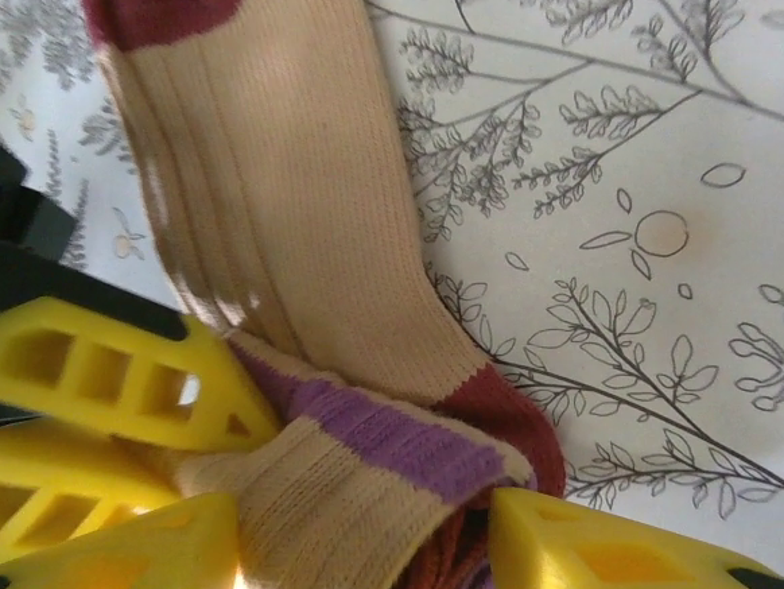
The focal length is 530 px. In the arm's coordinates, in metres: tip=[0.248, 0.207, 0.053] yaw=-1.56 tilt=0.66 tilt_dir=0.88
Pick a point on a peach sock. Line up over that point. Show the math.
Peach sock: pixel (287, 194)
Where the gripper would land: (363, 515)
Offset right in the image ≈ -0.036 m
Offset up in the image ≈ 0.065 m
Image right, in the arm's axes = (cos(yaw), sin(yaw)) = (cos(-1.56), sin(-1.56)) = (0.011, -1.000)
Image up, in the arm's axes = (-sin(yaw), cos(yaw)) = (1.000, 0.011)
Move = offset right · image right + offset up · image up = -0.036 · (0.011, -1.000) + 0.065 · (1.000, 0.011) = (0.065, 0.037) m
New position = tip + move = (0.248, 0.207) + (0.065, 0.037) = (0.313, 0.244) m
Distance to move = √(0.065² + 0.037²) = 0.075 m
Lined up already (within 0.02 m)? 0.075 ≥ 0.02, so no
